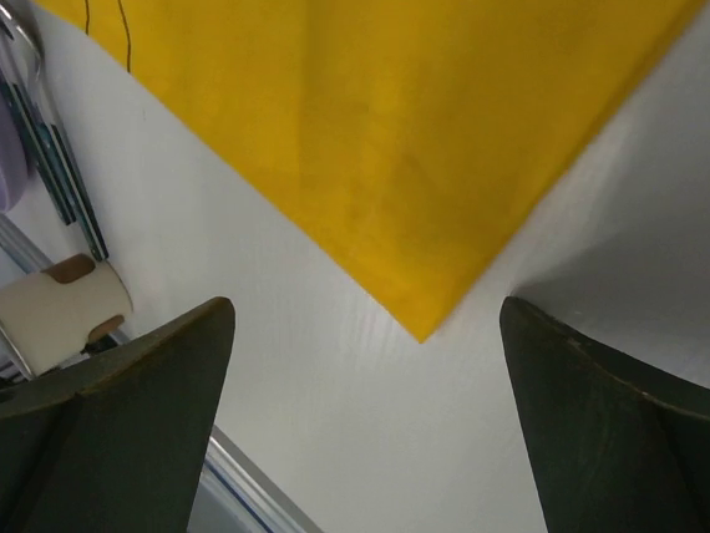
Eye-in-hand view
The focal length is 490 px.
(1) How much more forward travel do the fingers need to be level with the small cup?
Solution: 10.9 centimetres.
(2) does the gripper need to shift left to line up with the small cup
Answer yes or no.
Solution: Yes.
